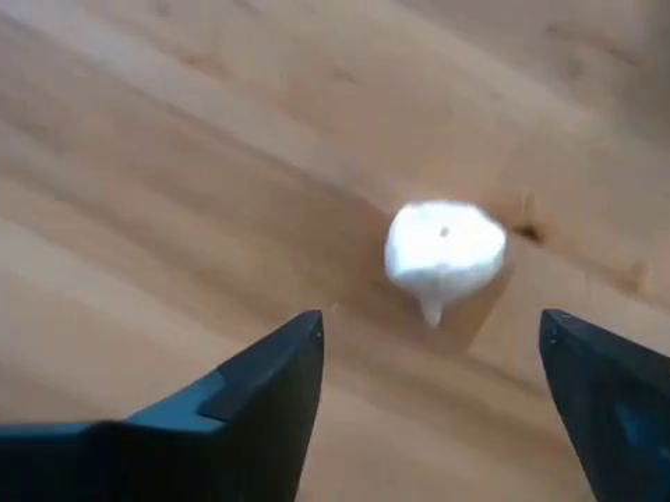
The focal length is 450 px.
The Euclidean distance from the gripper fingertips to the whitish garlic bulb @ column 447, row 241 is 2.8 centimeters.
